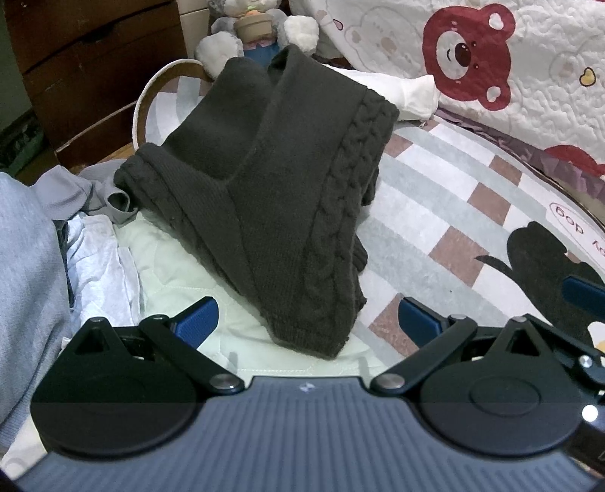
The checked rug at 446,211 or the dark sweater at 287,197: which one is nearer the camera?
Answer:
the dark sweater
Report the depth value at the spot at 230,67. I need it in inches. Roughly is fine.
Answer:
roughly 13 inches
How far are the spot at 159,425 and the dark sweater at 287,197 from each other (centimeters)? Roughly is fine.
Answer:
roughly 23 centimeters
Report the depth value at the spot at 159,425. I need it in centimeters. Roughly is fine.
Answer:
roughly 4 centimeters
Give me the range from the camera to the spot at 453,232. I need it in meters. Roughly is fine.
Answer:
roughly 0.34 meters
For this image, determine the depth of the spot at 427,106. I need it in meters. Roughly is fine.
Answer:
roughly 0.47 meters
